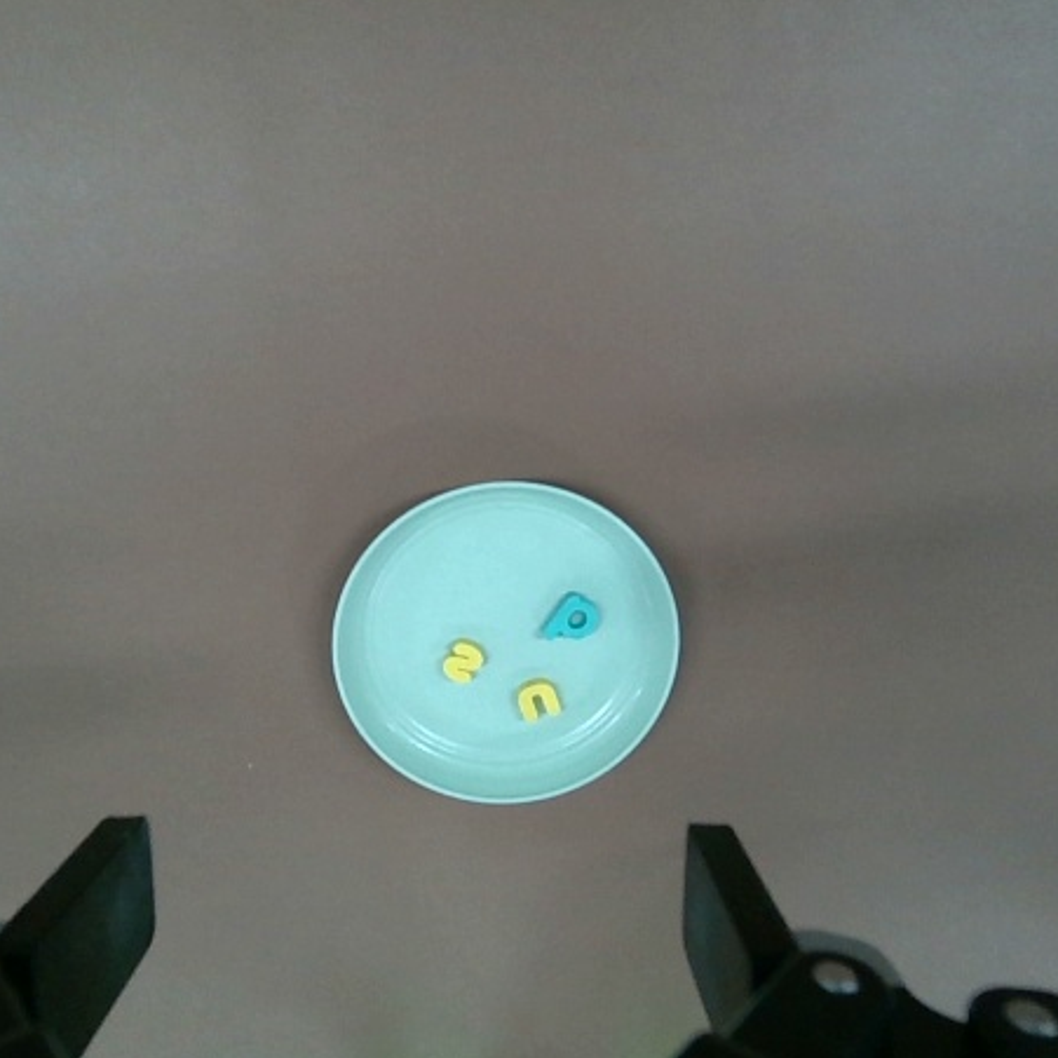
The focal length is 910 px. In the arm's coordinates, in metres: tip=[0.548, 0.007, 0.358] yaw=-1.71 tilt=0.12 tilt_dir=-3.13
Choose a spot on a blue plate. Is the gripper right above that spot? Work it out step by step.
Blue plate: pixel (505, 620)
Where the gripper would land: (448, 467)
Offset right in the picture ≈ 0.032 m
Offset up in the picture ≈ -0.091 m
Picture right, in the arm's axes = (cos(yaw), sin(yaw)) = (cos(-1.71), sin(-1.71)) = (-0.139, -0.990)
Picture up, in the arm's axes = (-sin(yaw), cos(yaw)) = (0.990, -0.139)
Move = offset right × picture right + offset up × picture up = 0.032 × (-0.139, -0.990) + (-0.091) × (0.990, -0.139) = (-0.095, -0.019) m
New position = tip + move = (0.548, 0.007) + (-0.095, -0.019) = (0.453, -0.012) m
Distance to move = √((-0.095)² + (-0.019)²) = 0.097 m
Lined up (within 0.02 m)? 0.097 ≥ 0.02, so no
